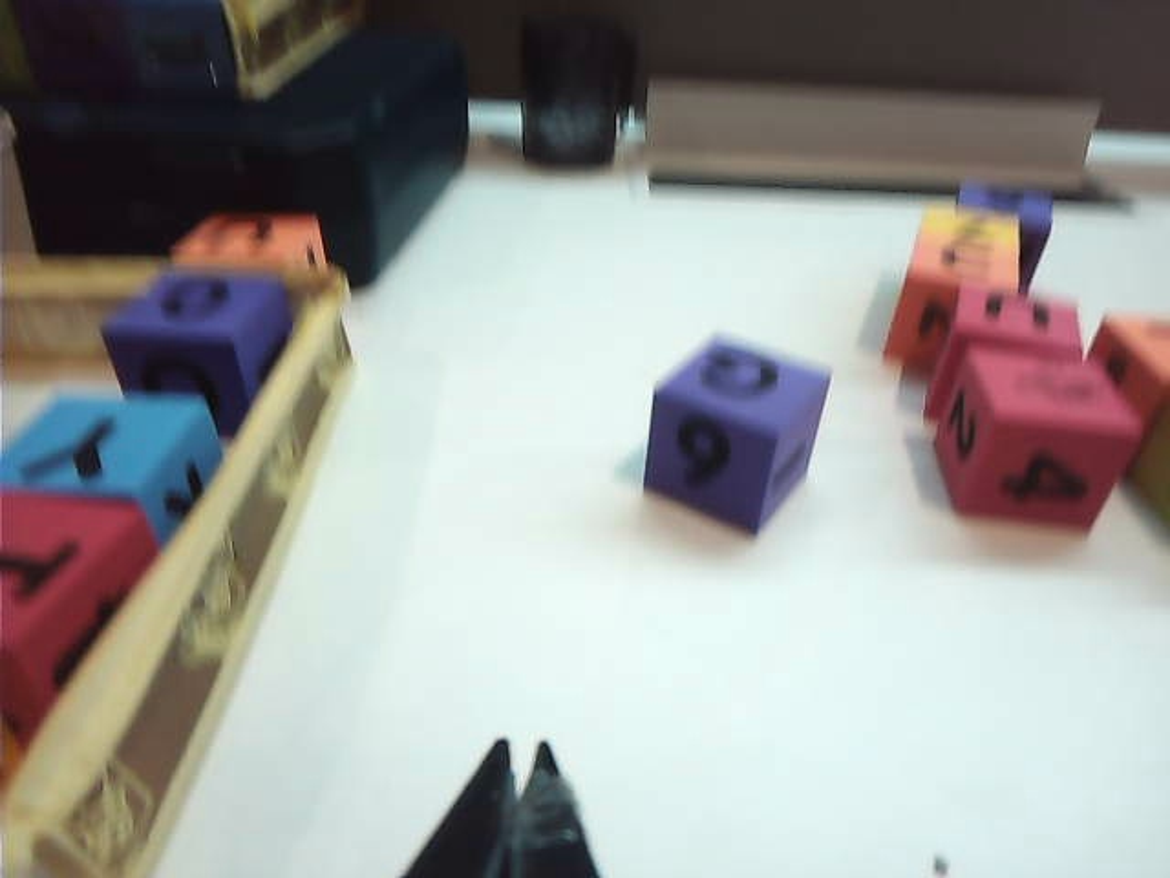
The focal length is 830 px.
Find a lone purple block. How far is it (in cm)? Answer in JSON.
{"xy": [735, 434], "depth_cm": 28.8}
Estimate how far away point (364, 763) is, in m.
0.226
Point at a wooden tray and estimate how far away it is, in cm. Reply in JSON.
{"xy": [222, 586], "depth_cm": 24.8}
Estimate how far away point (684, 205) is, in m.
0.595
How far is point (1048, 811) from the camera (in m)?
0.225
